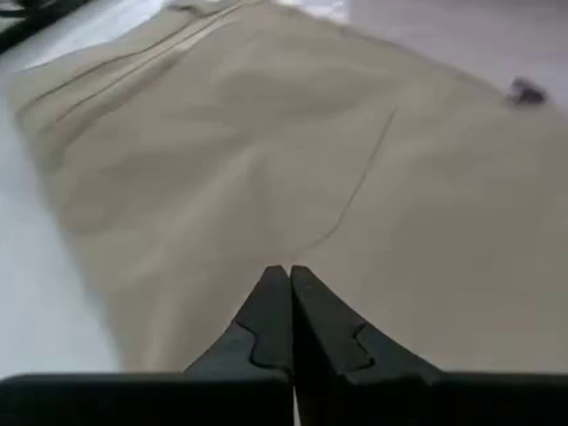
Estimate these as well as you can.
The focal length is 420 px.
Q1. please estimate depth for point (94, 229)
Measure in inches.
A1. I'd estimate 9.5 inches.

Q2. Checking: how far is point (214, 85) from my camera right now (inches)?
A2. Maybe 11.8 inches.

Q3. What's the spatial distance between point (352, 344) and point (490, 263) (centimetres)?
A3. Straight line: 16.3 centimetres.

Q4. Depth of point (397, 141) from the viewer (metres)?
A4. Looks like 0.253 metres.

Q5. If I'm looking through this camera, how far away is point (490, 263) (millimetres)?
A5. Around 204 millimetres.

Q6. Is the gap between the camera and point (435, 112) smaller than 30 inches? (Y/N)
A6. Y

